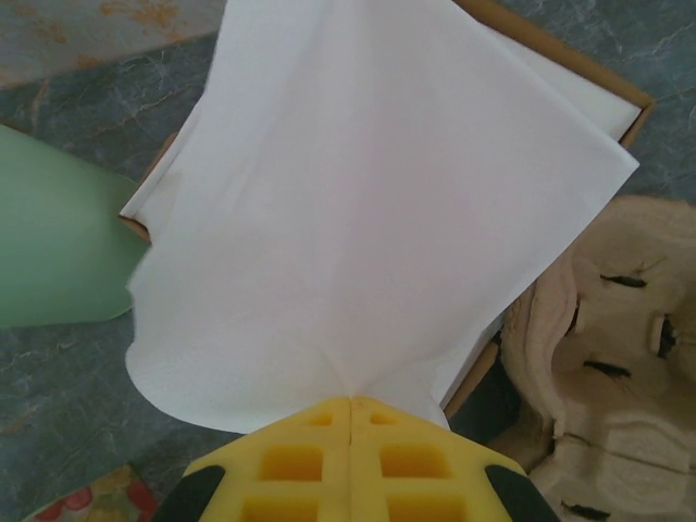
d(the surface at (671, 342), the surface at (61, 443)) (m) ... 0.374
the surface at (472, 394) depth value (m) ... 0.251
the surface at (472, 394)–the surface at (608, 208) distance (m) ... 0.131
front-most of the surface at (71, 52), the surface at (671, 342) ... surface at (671, 342)
